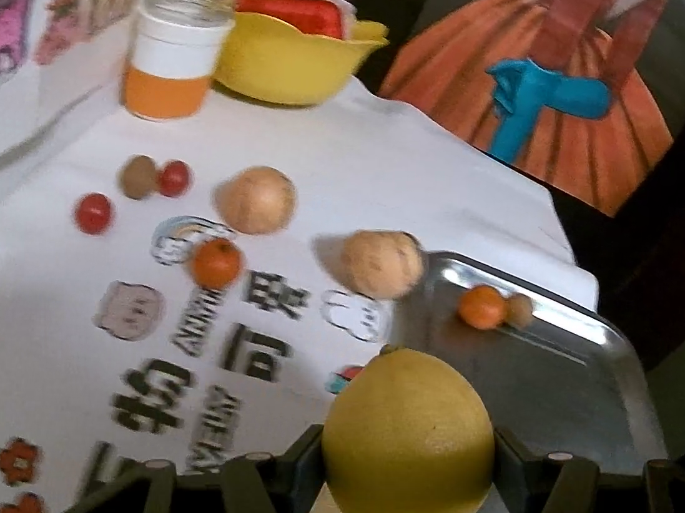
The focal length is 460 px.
Compared with the yellow lemon, does the orange fruit near [482, 306] need the focus ring turned more toward infinity?
a. yes b. no
Answer: a. yes
If the wrist camera rolled 180 degrees about its lens axis, on which side of the white-and-orange jar would the orange fruit near [482, 306] appear, right or left?
a. right b. left
Answer: b. left
Looking at a see-through print of this image from the printed side, is the orange fruit near [482, 306] to the left or right of the white-and-orange jar?
a. left b. right
Answer: b. right
If you stood beside the camera facing the same way as the lens, which side is the metal tray near [566, 382] on, right or left?
a. left b. right
Answer: b. right
Would the metal tray near [566, 382] get closer to the centre if the camera's view shifted right?
a. yes b. no
Answer: a. yes
